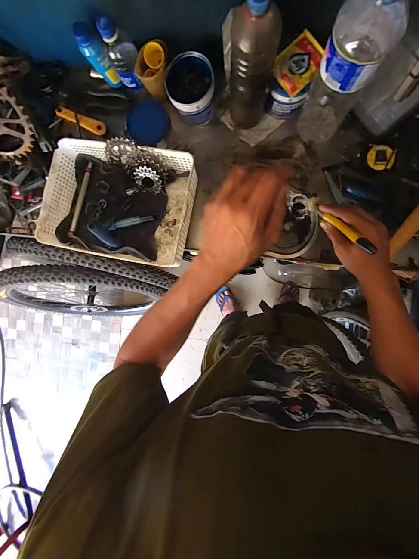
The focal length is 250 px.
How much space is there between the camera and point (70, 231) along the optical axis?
614 millimetres

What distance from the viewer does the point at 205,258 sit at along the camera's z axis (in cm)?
31.9

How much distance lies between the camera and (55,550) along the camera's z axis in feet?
0.564

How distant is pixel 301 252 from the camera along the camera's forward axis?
560mm

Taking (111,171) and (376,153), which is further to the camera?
(111,171)

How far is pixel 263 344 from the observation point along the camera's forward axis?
1.267ft

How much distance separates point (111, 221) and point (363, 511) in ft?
2.003

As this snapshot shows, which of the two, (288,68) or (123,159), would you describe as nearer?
(288,68)

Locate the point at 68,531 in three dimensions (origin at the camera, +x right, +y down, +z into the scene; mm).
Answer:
(-102, 181, 179)

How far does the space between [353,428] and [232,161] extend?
1.835 ft

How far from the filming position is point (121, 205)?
589 mm

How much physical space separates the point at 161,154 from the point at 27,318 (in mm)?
1642

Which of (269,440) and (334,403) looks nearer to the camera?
(269,440)

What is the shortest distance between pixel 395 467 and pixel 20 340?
199.4 centimetres

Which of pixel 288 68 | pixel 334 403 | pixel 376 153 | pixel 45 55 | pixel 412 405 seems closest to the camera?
pixel 334 403

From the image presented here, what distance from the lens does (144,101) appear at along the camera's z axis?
59.9 cm

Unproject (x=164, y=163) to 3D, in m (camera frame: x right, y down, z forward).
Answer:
(-0.100, -0.257, 0.551)

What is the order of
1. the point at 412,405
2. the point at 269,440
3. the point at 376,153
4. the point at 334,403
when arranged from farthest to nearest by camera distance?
the point at 376,153, the point at 412,405, the point at 334,403, the point at 269,440

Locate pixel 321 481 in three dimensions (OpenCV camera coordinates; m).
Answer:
(0.094, 0.170, 0.210)

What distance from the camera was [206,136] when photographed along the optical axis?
24.28 inches

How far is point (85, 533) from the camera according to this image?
178 millimetres

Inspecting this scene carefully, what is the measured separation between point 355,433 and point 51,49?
908 millimetres

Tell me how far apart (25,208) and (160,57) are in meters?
0.483
